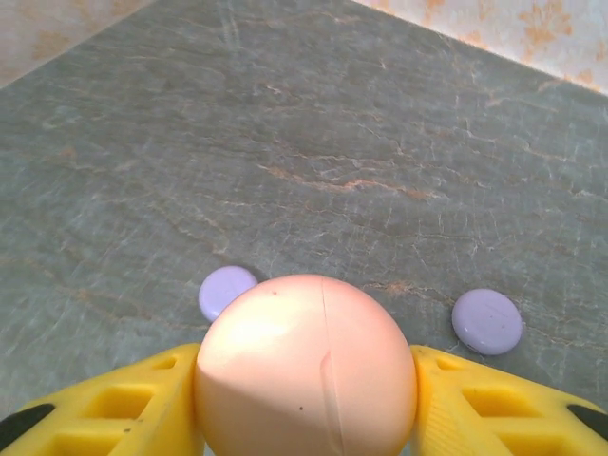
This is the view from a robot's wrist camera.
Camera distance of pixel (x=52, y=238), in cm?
35.2
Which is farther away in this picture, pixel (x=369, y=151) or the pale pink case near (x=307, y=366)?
pixel (x=369, y=151)
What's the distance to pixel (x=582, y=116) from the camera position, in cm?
40.2
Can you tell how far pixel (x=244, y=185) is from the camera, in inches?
14.7
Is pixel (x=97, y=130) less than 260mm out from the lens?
no
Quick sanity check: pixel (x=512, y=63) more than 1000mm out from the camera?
no
